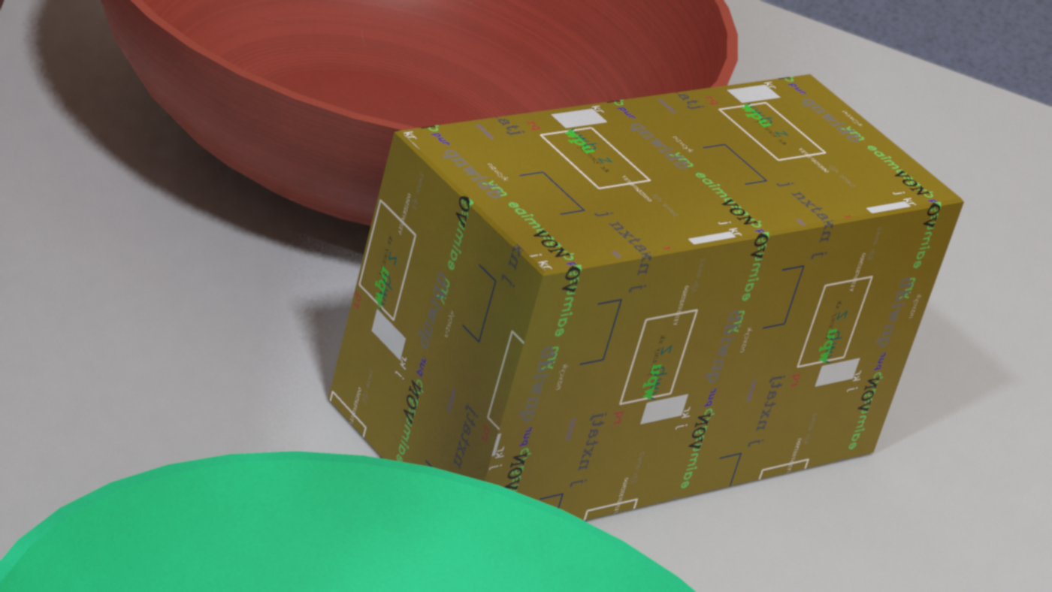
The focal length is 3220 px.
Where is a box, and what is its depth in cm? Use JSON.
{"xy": [642, 294], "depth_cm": 72.1}
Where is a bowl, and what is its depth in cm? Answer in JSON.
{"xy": [397, 74], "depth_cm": 91.2}
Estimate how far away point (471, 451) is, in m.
0.729
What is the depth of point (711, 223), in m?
0.733
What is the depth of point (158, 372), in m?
0.768
